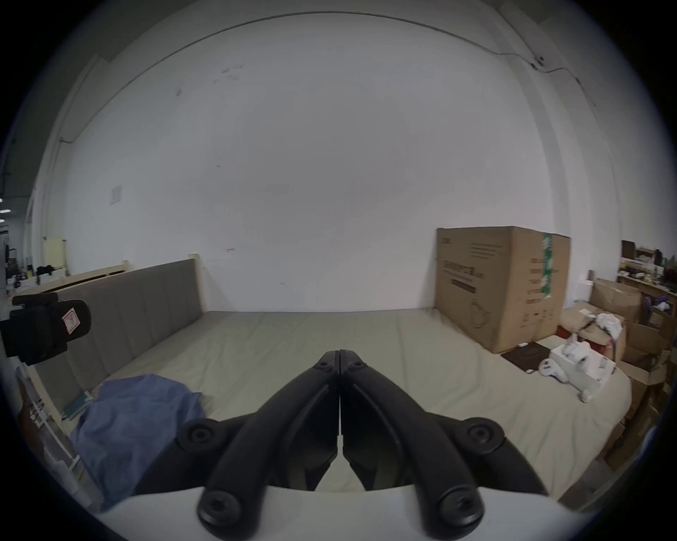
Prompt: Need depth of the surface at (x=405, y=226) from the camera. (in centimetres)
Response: 109.3 centimetres

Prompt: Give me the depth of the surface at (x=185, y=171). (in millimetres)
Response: 994 millimetres

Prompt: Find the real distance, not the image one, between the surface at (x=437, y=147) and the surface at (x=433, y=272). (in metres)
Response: 0.803 metres

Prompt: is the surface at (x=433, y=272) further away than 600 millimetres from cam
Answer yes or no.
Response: Yes

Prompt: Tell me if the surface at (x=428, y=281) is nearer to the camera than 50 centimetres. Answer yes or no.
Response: No

